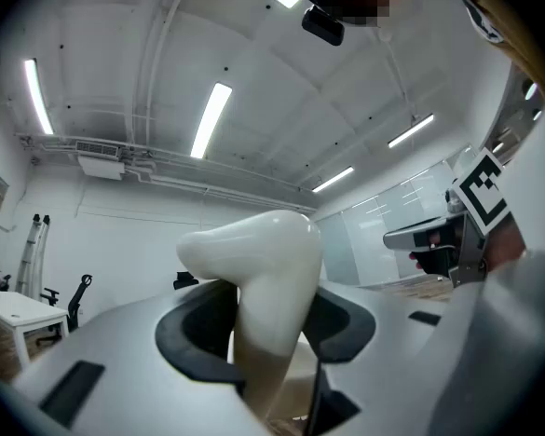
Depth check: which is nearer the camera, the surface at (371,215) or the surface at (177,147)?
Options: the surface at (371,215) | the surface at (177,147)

the surface at (177,147)

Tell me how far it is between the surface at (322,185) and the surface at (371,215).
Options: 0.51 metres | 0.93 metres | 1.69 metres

1.69 metres

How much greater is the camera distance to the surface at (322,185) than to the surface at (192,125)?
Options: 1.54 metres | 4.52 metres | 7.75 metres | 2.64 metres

1.54 metres

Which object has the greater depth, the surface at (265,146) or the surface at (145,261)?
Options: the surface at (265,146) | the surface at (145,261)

the surface at (265,146)

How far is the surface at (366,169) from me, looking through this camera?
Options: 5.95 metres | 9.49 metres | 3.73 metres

3.73 metres

